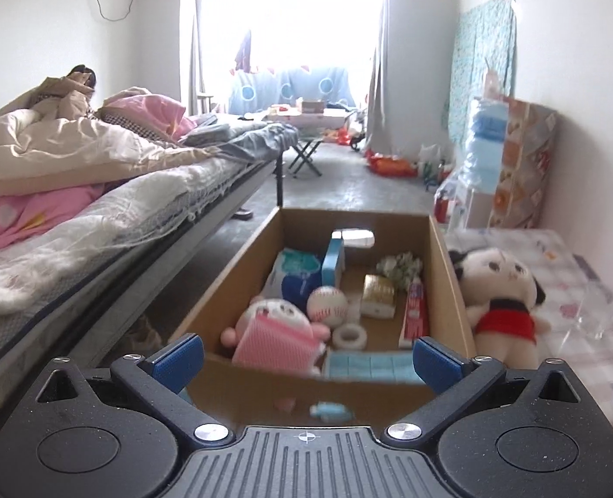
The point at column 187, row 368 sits 5 in from the camera.
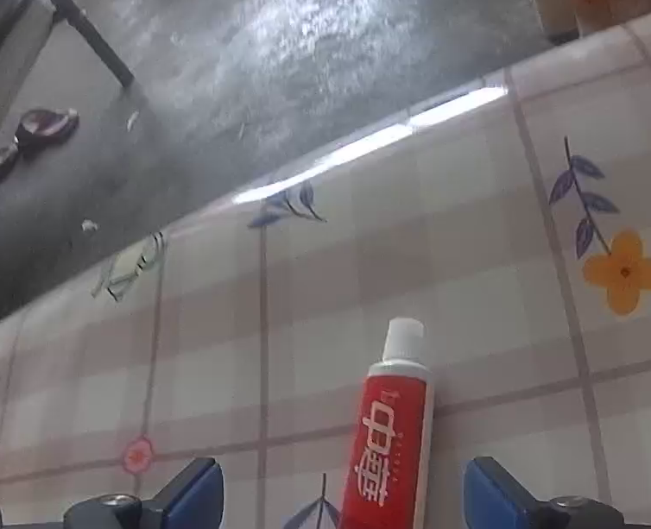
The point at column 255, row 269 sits 13 in from the camera.
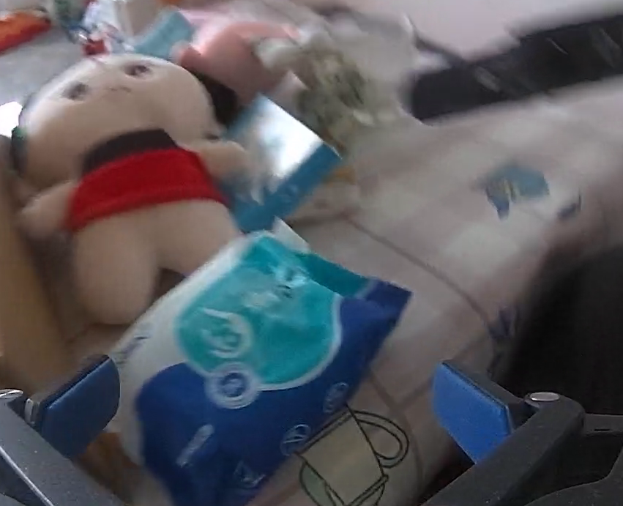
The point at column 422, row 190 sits 14 in from the camera.
